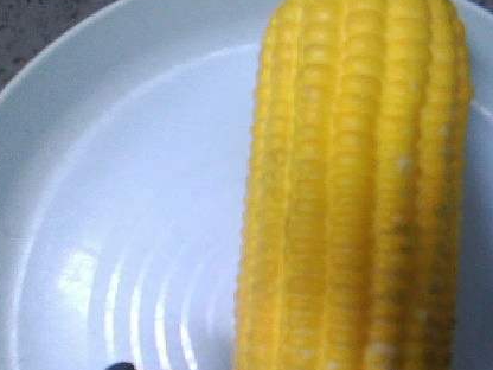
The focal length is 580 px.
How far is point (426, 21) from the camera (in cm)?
11.8
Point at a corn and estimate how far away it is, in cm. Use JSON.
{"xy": [345, 291], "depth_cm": 10.9}
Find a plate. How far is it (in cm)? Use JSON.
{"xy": [93, 198], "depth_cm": 16.0}
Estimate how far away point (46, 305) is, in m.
0.157
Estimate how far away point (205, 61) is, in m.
0.161
